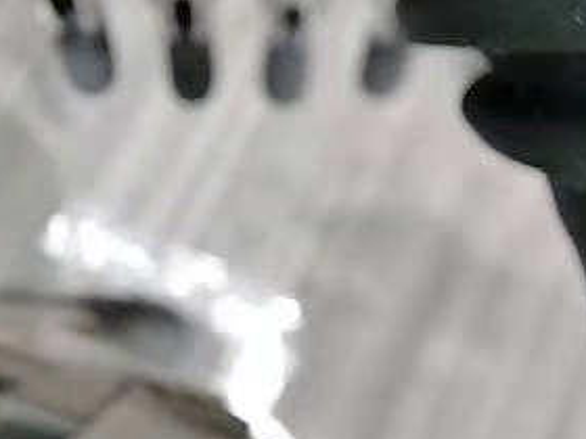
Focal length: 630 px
Q1. What's the distance from my viewpoint to the point at x=451, y=266?
(a) 299 mm
(b) 644 mm
A1. b

Q2. Is the point at x=61, y=429 in excess of 390 mm from the lens?
(a) No
(b) Yes
A2. a

Q3. For this photo, is the point at x=204, y=264 or the point at x=164, y=427 closer to the camera?
(a) the point at x=204, y=264
(b) the point at x=164, y=427
A3. b

Q4. What distance is the point at x=149, y=235 from the camera at?
(a) 341 mm
(b) 1546 mm
(c) 934 mm
(d) 565 mm
A4. d

